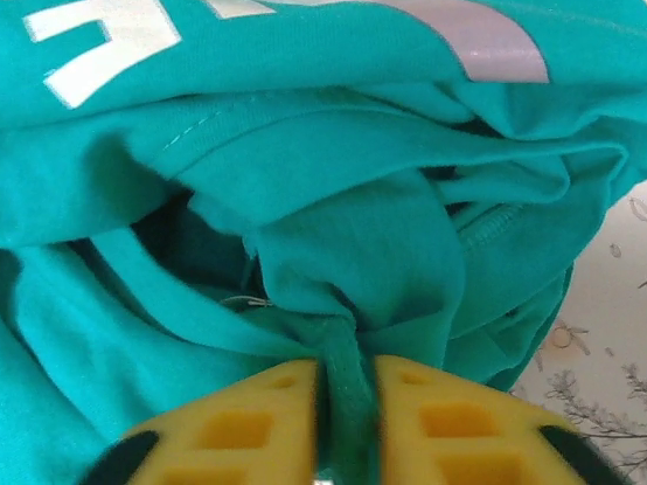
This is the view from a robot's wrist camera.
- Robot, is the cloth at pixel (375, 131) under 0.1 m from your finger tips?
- Yep
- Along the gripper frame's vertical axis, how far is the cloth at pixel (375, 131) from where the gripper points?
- 0.047 m up
